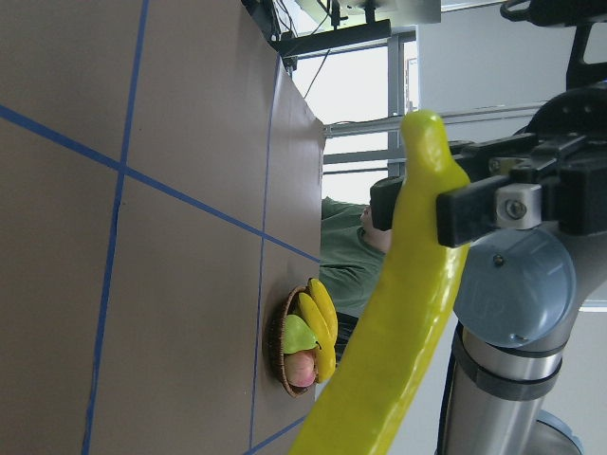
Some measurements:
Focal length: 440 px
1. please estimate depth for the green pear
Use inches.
33.9 inches.
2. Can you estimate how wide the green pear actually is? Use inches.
I'd estimate 2.3 inches.
